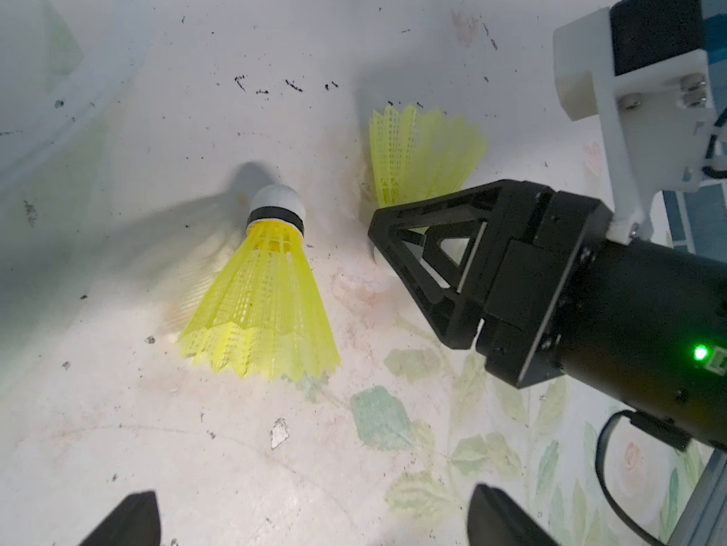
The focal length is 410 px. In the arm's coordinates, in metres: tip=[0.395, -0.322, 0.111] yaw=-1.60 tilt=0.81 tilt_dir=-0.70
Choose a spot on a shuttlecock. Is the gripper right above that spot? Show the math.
Shuttlecock: pixel (267, 274)
Spot straight below the gripper: (189, 414)
Offset right in the image ~ 0.016 m
Offset up in the image ~ 0.054 m
Image right, in the arm's axes = (cos(yaw), sin(yaw)) = (cos(-1.60), sin(-1.60)) = (-0.029, -1.000)
Image up, in the arm's axes = (-sin(yaw), cos(yaw)) = (1.000, -0.029)
Move = offset right * image right + offset up * image up = 0.016 * (-0.029, -1.000) + 0.054 * (1.000, -0.029) = (0.054, -0.018) m
Goal = tip + move = (0.395, -0.322) + (0.054, -0.018) = (0.449, -0.340) m
Length of the move = sqrt(0.054**2 + (-0.018)**2) = 0.057 m
Lined up (within 0.02 m)? 0.057 >= 0.02, so no
